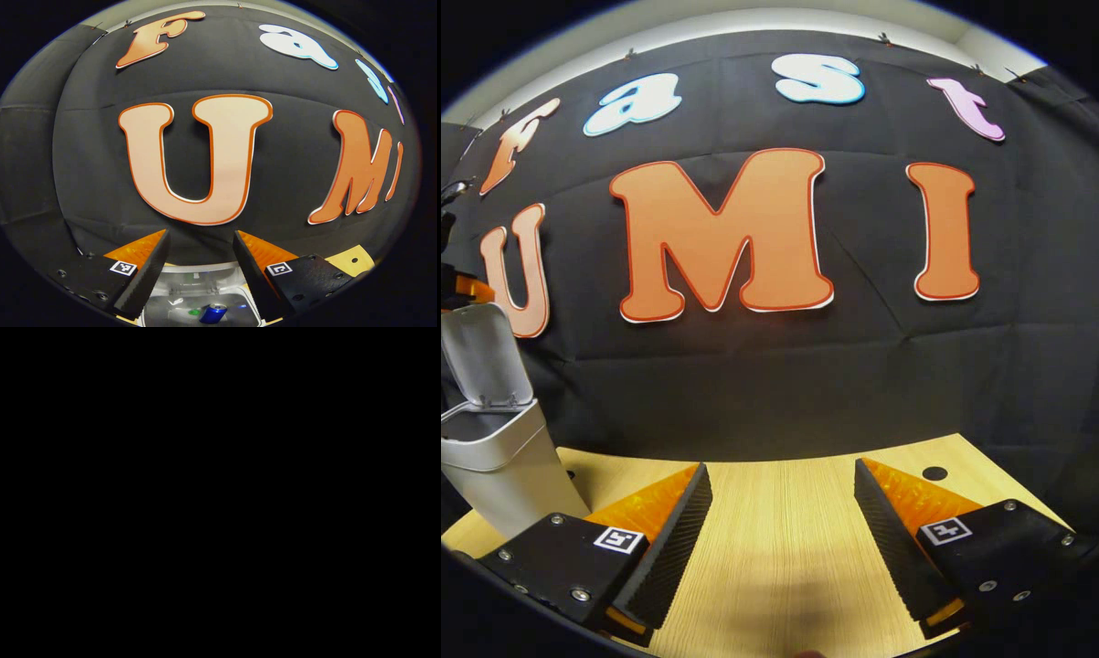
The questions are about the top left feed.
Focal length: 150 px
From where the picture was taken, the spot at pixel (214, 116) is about 254 mm away.
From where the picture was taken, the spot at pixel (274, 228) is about 312 mm away.
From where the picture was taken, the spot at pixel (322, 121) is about 246 mm away.
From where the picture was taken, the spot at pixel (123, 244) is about 365 mm away.
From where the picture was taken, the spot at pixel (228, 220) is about 303 mm away.
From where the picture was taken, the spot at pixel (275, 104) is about 255 mm away.
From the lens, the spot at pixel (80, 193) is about 298 mm away.
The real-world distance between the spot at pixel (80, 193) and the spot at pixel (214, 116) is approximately 475 mm.
